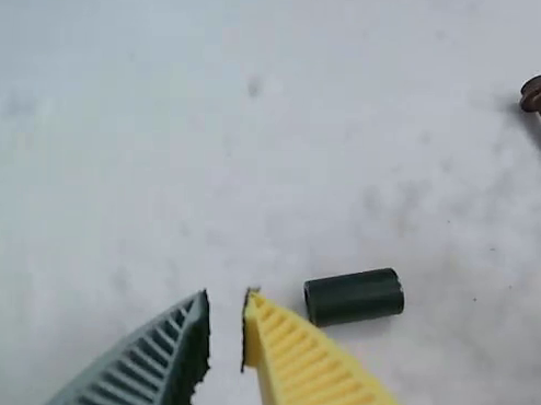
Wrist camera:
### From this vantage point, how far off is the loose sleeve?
0.17 m

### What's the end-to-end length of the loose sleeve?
0.03 m

